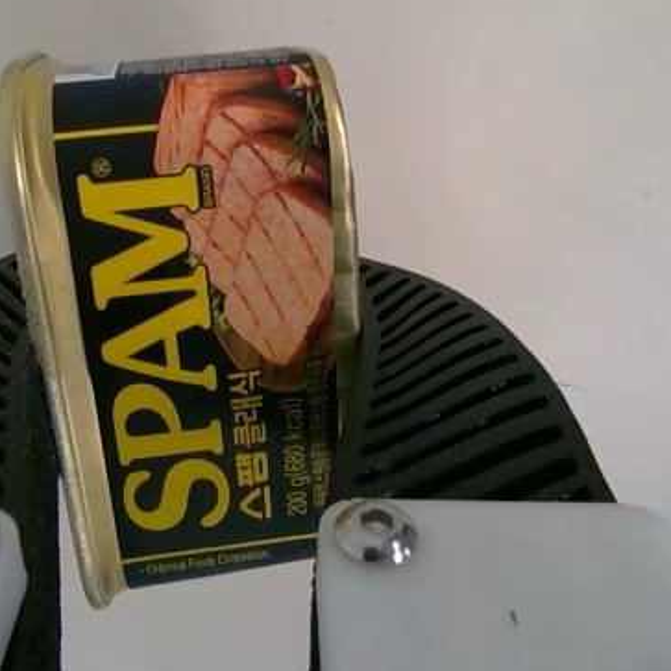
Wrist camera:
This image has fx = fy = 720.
Estimate the distance between the camera and the can at pixel (182, 187).
Answer:
The depth is 10.1 cm.
Can you estimate how long the can at pixel (182, 187) is?
Answer:
About 8.0 cm, I think.
Let's figure out how wide the can at pixel (182, 187) is.
Answer:
Around 4.8 cm, I'd say.
